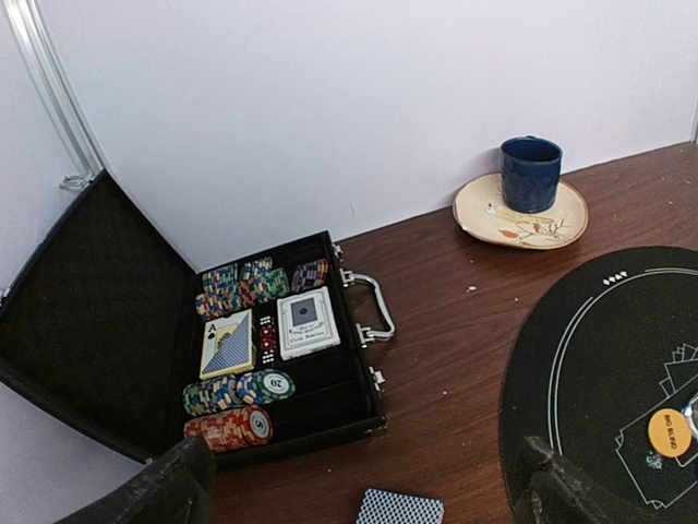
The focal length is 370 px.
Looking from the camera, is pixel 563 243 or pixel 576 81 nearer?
pixel 563 243

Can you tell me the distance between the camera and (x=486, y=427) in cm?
29.7

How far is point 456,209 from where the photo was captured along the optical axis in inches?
19.78

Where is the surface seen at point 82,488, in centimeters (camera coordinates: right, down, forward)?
(-23.1, 18.0, 21.1)

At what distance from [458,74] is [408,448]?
45.9cm

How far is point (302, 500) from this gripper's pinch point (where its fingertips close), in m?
0.243

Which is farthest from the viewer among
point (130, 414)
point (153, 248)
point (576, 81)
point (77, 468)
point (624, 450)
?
point (576, 81)

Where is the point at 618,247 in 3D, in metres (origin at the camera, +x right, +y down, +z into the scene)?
(0.355, -0.036, 0.416)

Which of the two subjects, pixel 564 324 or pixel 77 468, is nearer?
pixel 77 468

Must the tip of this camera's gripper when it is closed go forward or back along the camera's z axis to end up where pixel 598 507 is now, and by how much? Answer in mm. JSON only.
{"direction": "back", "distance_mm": 39}

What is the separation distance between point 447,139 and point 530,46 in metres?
0.197

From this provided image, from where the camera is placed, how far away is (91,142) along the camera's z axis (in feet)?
1.206

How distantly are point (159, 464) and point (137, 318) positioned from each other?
1.124 feet

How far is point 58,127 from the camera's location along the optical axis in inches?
12.69

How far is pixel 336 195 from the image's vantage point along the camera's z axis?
520 mm

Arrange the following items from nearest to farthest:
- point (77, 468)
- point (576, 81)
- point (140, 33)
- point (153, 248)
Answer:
point (77, 468), point (140, 33), point (153, 248), point (576, 81)

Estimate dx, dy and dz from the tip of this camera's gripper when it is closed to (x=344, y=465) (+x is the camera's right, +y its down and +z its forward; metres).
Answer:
(-0.014, 0.119, 0.207)

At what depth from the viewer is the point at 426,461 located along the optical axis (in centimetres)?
28.7

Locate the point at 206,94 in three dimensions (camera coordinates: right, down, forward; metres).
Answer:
(-0.186, -0.218, 0.387)

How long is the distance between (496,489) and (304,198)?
0.427 meters

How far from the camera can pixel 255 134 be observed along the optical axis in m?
0.436

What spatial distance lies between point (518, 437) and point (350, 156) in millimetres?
397

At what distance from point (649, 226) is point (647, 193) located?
0.102m

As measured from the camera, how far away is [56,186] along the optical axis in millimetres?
310

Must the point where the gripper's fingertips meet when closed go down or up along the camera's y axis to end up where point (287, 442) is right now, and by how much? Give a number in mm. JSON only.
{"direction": "down", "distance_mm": 95}

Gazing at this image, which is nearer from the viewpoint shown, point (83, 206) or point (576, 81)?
point (83, 206)

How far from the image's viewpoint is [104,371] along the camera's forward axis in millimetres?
272
